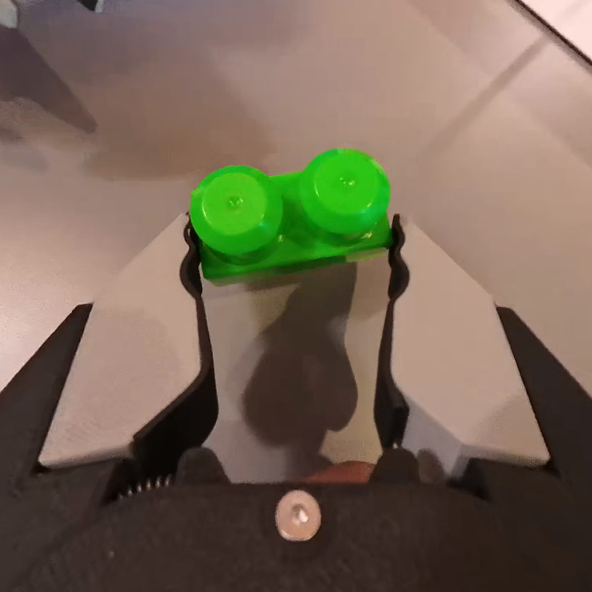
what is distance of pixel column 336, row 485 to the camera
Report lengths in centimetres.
5.6cm
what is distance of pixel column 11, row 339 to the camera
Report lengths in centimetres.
16.2cm
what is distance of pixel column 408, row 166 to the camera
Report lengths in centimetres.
19.2cm
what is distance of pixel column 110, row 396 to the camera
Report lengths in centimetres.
7.1cm
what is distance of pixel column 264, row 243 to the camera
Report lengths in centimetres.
10.8cm
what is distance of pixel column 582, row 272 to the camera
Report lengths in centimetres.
18.3cm
